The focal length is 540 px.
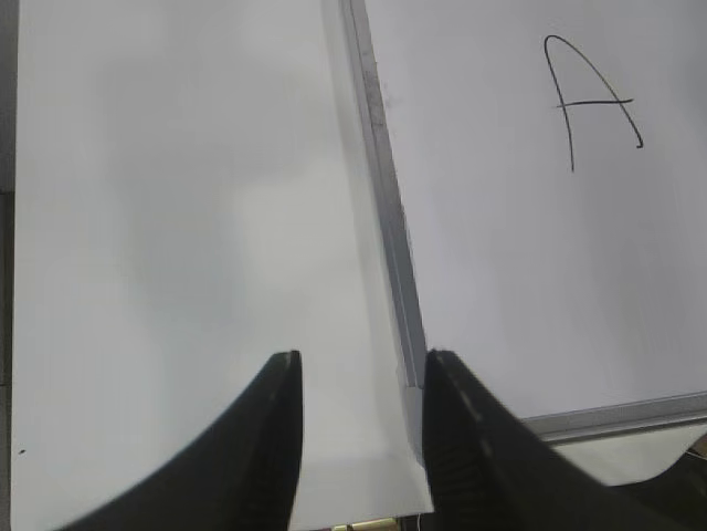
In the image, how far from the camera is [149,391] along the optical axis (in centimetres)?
37.7

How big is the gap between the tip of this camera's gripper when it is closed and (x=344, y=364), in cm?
26.2

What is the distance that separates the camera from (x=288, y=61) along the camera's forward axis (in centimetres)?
43.4

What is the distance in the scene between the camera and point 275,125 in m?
0.422

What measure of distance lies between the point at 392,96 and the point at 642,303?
234 mm

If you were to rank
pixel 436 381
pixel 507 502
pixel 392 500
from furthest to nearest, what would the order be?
1. pixel 392 500
2. pixel 436 381
3. pixel 507 502

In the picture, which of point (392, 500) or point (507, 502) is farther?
point (392, 500)

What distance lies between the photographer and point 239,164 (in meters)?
0.415

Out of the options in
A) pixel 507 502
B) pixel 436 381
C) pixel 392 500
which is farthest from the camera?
pixel 392 500

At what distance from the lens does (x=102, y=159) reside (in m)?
0.419

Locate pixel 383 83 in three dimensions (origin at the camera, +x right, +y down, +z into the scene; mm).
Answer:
(24, -128, 425)

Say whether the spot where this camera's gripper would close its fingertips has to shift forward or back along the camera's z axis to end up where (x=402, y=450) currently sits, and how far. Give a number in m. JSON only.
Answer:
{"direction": "forward", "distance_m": 0.242}

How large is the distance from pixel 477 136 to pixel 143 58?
0.273 metres

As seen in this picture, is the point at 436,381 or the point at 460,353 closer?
the point at 436,381

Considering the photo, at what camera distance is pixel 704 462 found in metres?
0.354

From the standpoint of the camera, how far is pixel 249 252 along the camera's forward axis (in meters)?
0.398

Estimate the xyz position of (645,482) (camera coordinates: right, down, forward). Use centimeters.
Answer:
(18.8, 15.1, 35.3)

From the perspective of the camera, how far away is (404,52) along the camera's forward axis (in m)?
0.431

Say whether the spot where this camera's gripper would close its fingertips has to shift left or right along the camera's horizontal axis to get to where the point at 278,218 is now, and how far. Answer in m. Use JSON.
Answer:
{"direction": "left", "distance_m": 0.058}

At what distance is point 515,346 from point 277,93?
26.0 cm

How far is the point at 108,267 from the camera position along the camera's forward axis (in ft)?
1.309

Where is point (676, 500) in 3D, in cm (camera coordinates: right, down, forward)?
(20.6, 16.1, 34.9)

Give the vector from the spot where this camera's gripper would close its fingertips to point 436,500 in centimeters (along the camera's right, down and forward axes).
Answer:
(1.4, 1.7, -1.5)

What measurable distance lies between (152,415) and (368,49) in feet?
1.032

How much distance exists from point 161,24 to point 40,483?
1.153ft

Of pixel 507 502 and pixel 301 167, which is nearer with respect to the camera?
pixel 507 502

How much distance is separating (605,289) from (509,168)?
109 mm
